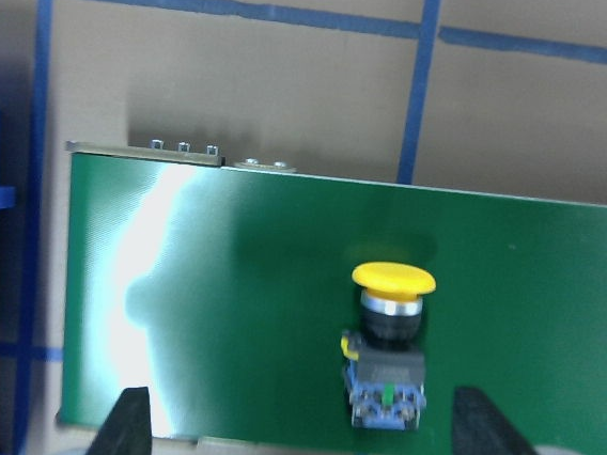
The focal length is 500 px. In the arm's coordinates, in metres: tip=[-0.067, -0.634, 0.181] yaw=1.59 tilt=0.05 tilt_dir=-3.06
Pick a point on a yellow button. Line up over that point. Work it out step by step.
Yellow button: pixel (394, 281)
Where the gripper would land: (293, 315)
Gap right in the image ~ 0.050 m
Gap up in the image ~ 0.020 m
Image right, in the arm's axes = (cos(yaw), sin(yaw)) = (cos(1.59), sin(1.59)) = (-0.019, 1.000)
Image up, in the arm's axes = (-sin(yaw), cos(yaw)) = (-1.000, -0.019)
Move = gap right * image right + gap up * image up = 0.050 * (-0.019, 1.000) + 0.020 * (-1.000, -0.019) = (-0.021, 0.050) m
New position = tip + move = (-0.067, -0.634) + (-0.021, 0.050) = (-0.088, -0.584) m
Length of the move = sqrt((-0.021)**2 + 0.050**2) = 0.054 m
Lined up to begin with (within 0.02 m)? 0.054 >= 0.02, so no
